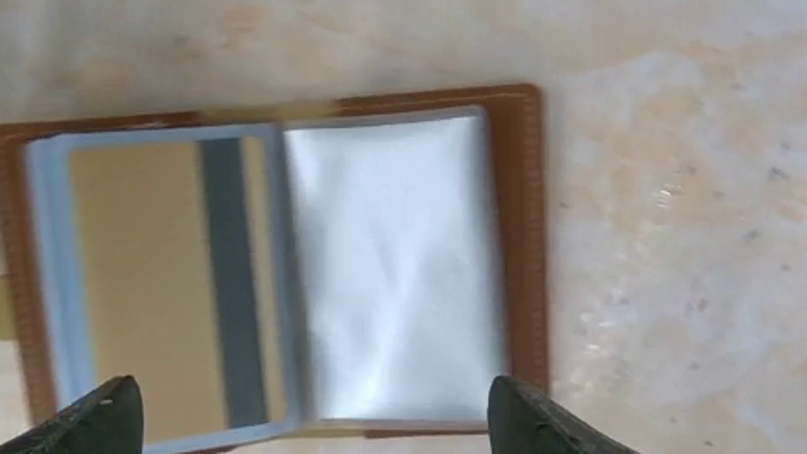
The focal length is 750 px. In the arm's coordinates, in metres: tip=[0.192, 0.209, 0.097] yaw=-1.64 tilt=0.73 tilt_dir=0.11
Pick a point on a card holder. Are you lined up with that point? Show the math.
Card holder: pixel (281, 253)
Spot straight below the gripper: (363, 309)
Gap right in the picture ≈ -0.024 m
Gap up in the picture ≈ 0.018 m
Picture right, in the arm's axes = (cos(yaw), sin(yaw)) = (cos(-1.64), sin(-1.64)) = (-0.069, -0.998)
Picture up, in the arm's axes = (-sin(yaw), cos(yaw)) = (0.998, -0.069)
Move = gap right * picture right + gap up * picture up = -0.024 * (-0.069, -0.998) + 0.018 * (0.998, -0.069) = (0.020, 0.023) m
Goal = tip + move = (0.192, 0.209) + (0.020, 0.023) = (0.212, 0.232) m
Distance to move = sqrt(0.020^2 + 0.023^2) = 0.030 m
Lined up (within 0.02 m)? 0.030 >= 0.02, so no
